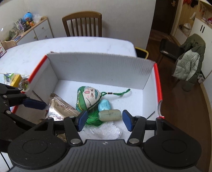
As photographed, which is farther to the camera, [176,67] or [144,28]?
[144,28]

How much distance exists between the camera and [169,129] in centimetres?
6.8

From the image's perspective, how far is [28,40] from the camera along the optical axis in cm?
72.3

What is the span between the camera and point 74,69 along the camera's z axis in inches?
10.23

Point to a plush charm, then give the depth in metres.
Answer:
(87,97), 0.220 metres

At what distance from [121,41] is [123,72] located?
0.27 meters

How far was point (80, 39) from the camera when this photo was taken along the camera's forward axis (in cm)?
46.1

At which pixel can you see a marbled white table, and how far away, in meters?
[79, 44], 0.431 meters

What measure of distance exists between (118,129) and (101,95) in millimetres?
91

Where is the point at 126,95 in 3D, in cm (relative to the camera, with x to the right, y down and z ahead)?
(5.6, 2.5, 27.2)

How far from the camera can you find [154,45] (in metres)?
1.82

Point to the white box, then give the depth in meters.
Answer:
[100, 66], 0.238 meters

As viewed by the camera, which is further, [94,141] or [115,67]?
[115,67]

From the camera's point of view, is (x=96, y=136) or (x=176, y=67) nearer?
(x=96, y=136)

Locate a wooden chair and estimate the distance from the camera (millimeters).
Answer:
(82, 25), 950 millimeters

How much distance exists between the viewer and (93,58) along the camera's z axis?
223 mm

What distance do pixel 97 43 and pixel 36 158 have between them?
1.522 ft

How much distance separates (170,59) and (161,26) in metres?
1.88

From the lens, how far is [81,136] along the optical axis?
21.0 cm

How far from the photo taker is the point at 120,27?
100.7 centimetres

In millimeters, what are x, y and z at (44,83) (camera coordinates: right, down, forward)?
(-169, -8, 233)
